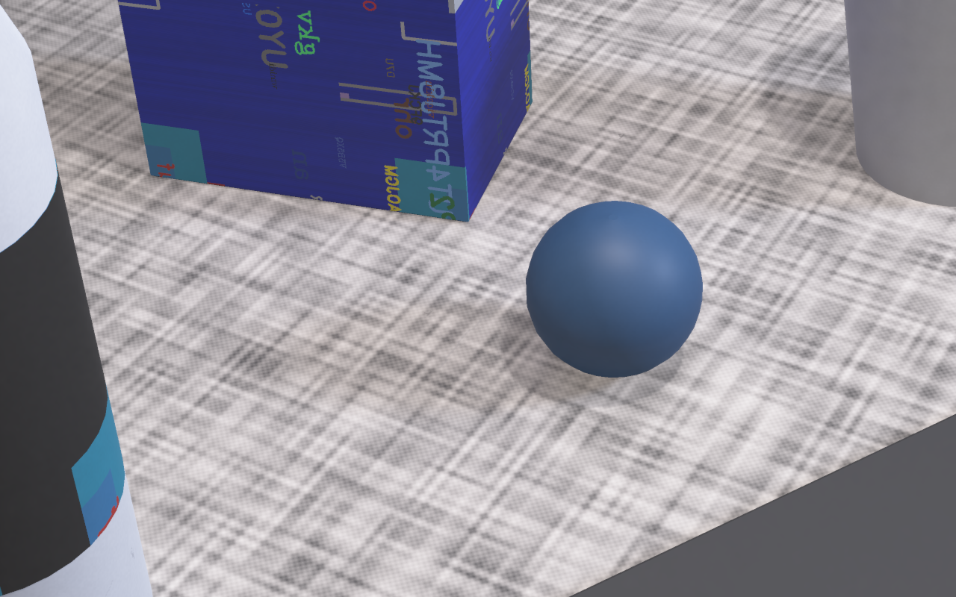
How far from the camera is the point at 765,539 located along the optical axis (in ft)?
1.354

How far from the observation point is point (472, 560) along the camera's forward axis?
0.429 m

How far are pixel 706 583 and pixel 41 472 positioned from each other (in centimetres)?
13.9

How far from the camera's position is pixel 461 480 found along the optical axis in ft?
1.474

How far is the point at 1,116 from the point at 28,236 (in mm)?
25

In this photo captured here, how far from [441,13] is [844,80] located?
0.147 metres

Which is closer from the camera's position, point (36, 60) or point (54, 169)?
point (54, 169)

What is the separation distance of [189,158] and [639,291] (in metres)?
0.159

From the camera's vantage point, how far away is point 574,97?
57.6 centimetres

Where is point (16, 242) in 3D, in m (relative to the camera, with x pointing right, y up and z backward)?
(-0.080, 0.010, -0.336)

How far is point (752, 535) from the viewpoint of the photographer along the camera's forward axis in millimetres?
414

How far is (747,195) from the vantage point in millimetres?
532

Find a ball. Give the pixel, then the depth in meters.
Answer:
(614, 289), 0.447 meters

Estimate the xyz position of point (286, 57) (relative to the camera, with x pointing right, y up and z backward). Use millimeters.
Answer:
(-51, 64, -512)

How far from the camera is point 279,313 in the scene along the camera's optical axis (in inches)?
19.74

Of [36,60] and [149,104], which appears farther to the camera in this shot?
[36,60]

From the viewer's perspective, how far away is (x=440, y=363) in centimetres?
48.2

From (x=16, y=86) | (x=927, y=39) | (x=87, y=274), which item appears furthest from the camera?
(x=87, y=274)
